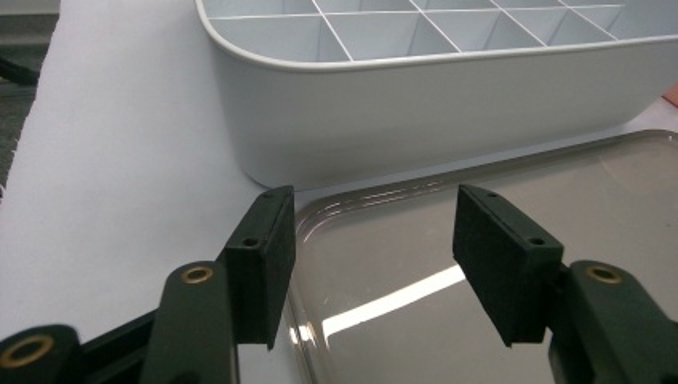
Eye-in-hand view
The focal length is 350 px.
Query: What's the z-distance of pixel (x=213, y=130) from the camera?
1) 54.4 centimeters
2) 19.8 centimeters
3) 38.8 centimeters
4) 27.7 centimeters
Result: 2)
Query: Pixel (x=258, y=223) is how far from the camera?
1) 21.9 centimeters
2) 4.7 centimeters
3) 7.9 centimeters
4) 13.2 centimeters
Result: 3)
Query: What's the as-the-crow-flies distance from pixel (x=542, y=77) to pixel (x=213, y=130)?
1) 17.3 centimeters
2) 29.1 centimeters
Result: 1)
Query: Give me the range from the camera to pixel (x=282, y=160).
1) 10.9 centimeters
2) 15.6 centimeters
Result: 2)
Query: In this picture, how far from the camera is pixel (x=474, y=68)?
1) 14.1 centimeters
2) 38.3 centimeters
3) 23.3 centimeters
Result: 1)
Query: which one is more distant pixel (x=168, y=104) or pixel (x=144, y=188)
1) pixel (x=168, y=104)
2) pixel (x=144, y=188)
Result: 1)
